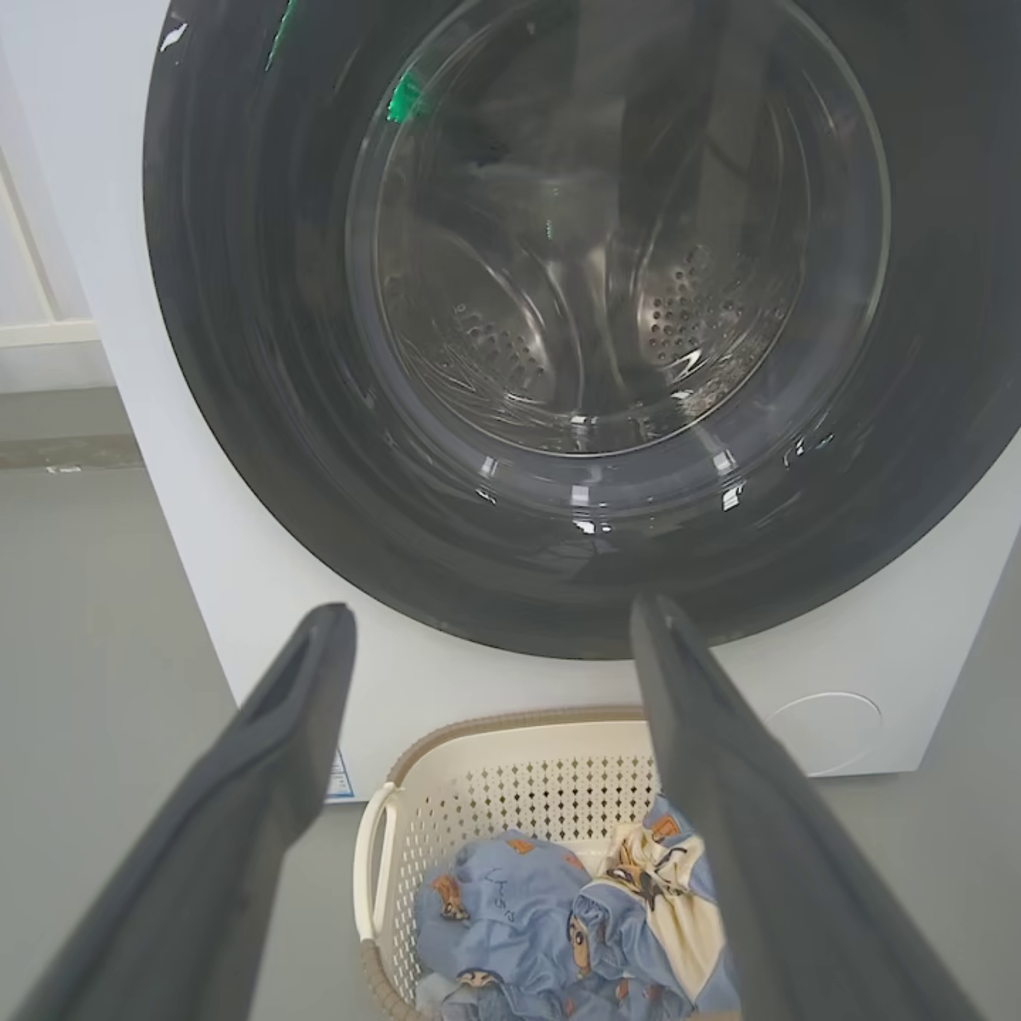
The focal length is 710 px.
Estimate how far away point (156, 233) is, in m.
0.35
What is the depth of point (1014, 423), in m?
0.38
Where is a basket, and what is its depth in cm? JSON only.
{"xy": [548, 774], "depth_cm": 56.8}
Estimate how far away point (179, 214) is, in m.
0.34
